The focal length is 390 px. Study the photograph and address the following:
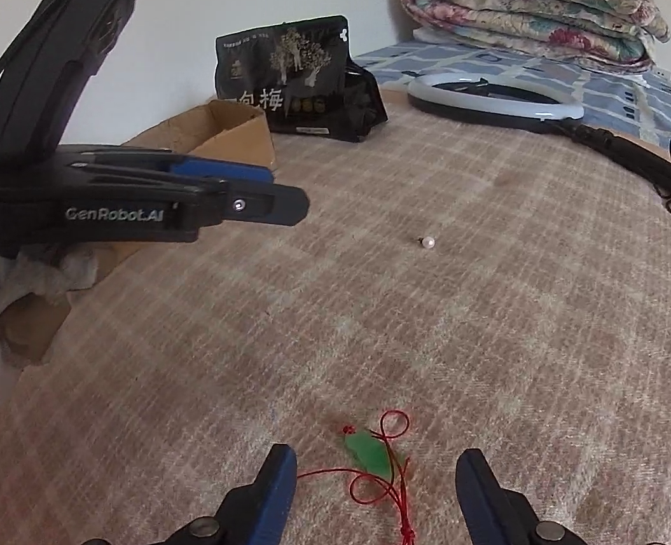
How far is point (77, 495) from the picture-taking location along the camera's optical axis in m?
0.166

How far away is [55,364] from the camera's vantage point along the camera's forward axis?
0.253m

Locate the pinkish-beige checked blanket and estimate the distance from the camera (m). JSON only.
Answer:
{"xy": [559, 354], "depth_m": 0.182}

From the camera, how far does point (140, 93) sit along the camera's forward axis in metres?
0.598

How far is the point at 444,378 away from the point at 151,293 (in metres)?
0.227

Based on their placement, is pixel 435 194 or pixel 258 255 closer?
pixel 258 255

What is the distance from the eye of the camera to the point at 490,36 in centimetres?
91.9

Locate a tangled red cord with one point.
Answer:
(404, 532)

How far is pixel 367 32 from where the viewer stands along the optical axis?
1003 mm

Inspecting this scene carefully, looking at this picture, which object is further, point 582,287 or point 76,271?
point 582,287

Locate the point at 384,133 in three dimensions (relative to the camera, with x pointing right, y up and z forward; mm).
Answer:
(53, 163, 433)

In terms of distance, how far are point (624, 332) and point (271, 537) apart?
217mm

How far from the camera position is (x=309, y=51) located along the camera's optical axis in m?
0.398

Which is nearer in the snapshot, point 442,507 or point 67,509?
point 442,507

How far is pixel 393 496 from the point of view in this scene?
0.473 feet

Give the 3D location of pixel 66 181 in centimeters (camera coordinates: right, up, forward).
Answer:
(-8.7, 3.4, 10.4)

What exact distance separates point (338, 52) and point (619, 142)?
0.319 meters

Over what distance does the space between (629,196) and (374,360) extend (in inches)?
11.83

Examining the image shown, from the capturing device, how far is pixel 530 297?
216 mm
